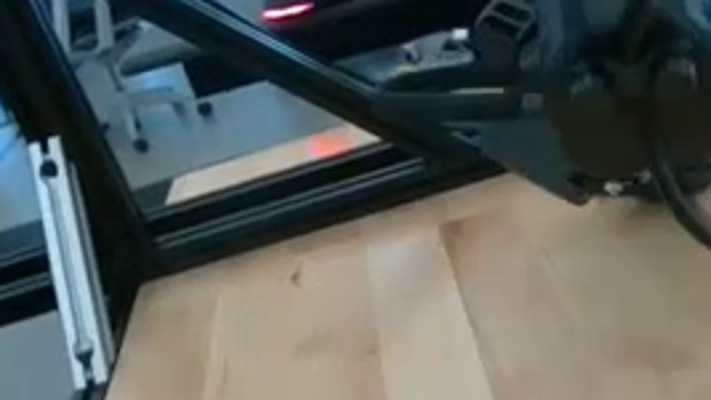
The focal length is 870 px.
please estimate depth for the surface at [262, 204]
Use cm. Around 60.0 cm.
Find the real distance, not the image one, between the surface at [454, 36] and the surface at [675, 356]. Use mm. Best guess: 575 mm.
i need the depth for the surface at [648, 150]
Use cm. 28.8 cm from the camera.
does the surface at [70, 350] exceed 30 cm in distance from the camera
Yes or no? yes
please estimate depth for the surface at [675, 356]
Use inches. It's about 13.7 in away.
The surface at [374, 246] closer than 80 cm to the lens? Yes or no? yes
